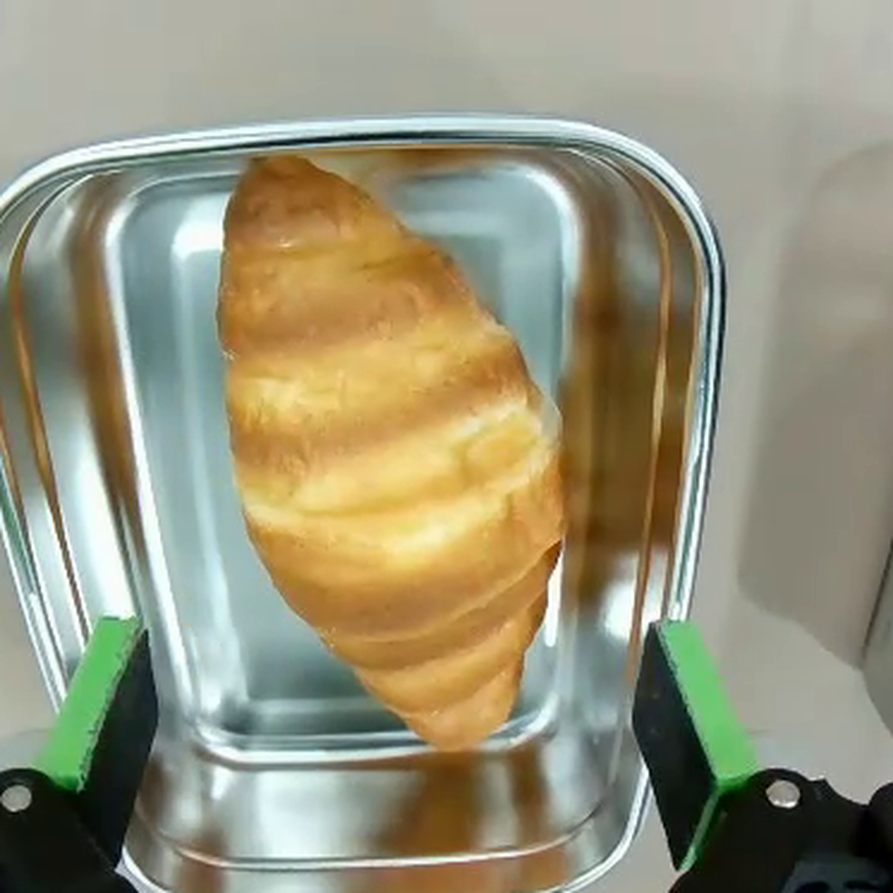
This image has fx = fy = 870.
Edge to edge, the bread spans 61 millimetres.
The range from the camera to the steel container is 147 millimetres.
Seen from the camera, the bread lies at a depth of 154 millimetres.
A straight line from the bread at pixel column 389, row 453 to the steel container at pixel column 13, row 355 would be 71 millimetres long.
